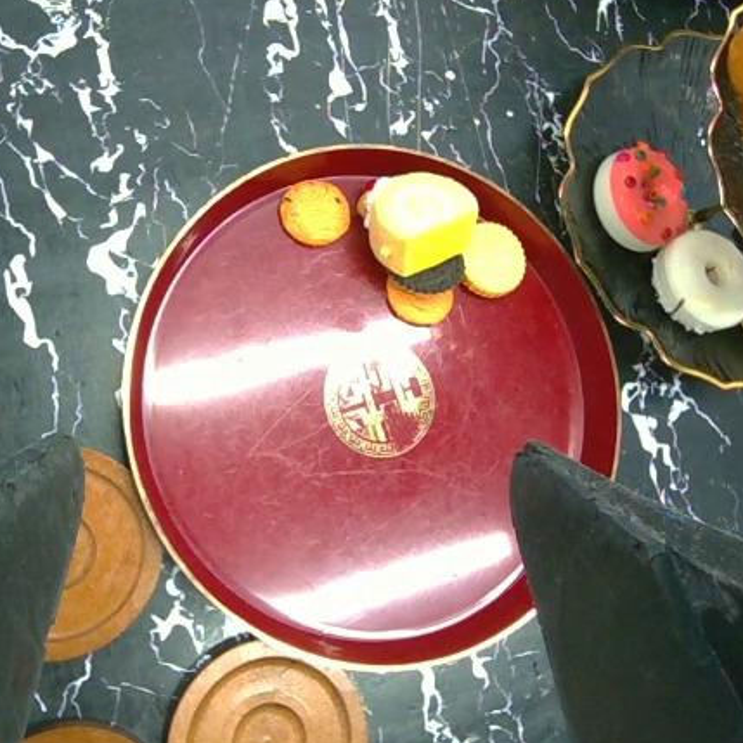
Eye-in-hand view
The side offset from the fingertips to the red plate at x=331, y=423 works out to 1.8 centimetres right.
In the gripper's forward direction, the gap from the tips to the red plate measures 17.0 centimetres.
